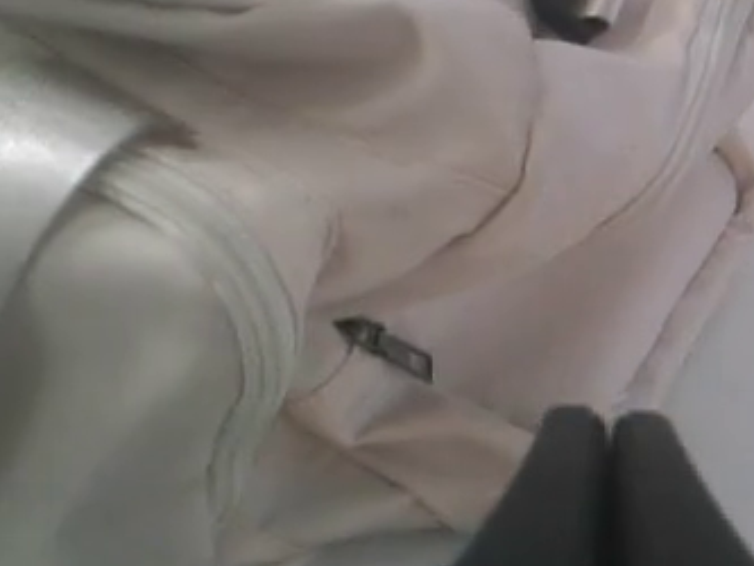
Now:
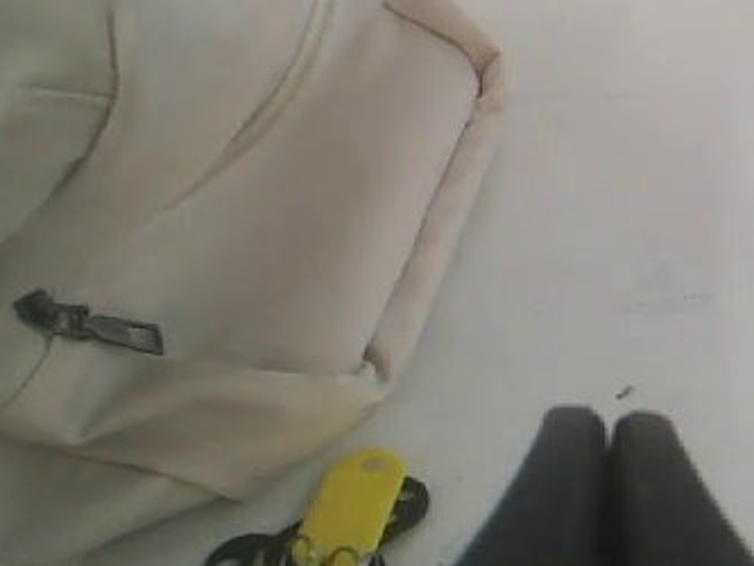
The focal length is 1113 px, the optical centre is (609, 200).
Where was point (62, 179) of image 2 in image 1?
[447, 245]
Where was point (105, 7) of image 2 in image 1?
[527, 118]
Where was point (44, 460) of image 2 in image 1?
[318, 451]
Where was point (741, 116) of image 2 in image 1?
out of view
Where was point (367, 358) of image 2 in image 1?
hidden
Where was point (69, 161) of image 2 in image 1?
[458, 233]
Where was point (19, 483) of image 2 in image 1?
[296, 465]
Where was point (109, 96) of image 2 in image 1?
[508, 190]
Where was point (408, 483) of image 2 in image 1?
out of view
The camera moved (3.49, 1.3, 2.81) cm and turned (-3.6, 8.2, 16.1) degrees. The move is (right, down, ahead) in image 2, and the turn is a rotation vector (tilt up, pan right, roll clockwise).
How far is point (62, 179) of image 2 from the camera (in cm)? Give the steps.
Match in image 1: (447, 245)
Lens distortion: small
Corrected for the turn = (447, 245) rotated by (3.6, -8.2, -16.1) degrees = (292, 243)
Disparity in x = 292 - 62 = 230 px
Pixels from centre = 292 - 609 = -317 px
Depth = (focal length * move right - pixels from centre * move ahead) / disparity = (1113 * 3.49 - (-317) * 2.81) / 230 = (3884.37 - (-890.77)) / 230 = 4775.14 / 230 = 20.8 cm
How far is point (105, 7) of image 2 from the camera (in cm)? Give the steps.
Match in image 1: (527, 118)
Lens distortion: small
Corrected for the turn = (527, 118) rotated by (3.6, -8.2, -16.1) degrees = (335, 95)
Disparity in x = 335 - 105 = 230 px
Pixels from centre = 335 - 609 = -274 px
Depth = (focal length * move right - pixels from centre * move ahead) / disparity = (1113 * 3.49 - (-274) * 2.81) / 230 = (3884.37 - (-769.94)) / 230 = 4654.31 / 230 = 20.2 cm
